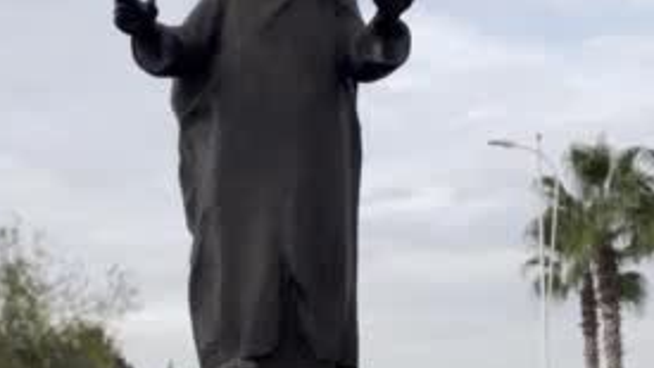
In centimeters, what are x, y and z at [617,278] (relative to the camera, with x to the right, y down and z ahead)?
(725, 238, 3242)

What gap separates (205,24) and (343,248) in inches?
45.6

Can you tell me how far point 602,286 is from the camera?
3193cm

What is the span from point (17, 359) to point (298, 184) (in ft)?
120

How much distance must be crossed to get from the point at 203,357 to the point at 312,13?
1.56 meters

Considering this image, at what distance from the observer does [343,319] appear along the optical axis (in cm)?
546

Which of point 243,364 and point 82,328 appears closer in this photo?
point 243,364

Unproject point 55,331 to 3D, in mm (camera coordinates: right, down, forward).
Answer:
(-8541, 4643, 40706)

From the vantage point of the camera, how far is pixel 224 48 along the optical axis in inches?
223

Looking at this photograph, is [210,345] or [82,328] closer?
[210,345]

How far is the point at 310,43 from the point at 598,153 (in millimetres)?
27714

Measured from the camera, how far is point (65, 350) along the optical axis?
131 feet

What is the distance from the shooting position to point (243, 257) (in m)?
5.39

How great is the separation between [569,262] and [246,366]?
29820 millimetres

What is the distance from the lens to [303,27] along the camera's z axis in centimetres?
563

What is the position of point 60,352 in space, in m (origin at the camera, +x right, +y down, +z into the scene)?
(-8.24, 5.22, 39.95)

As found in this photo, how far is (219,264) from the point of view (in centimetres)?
542

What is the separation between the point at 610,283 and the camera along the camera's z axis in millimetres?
31884

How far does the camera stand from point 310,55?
5610mm

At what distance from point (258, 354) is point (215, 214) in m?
0.62

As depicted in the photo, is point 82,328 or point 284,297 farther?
point 82,328
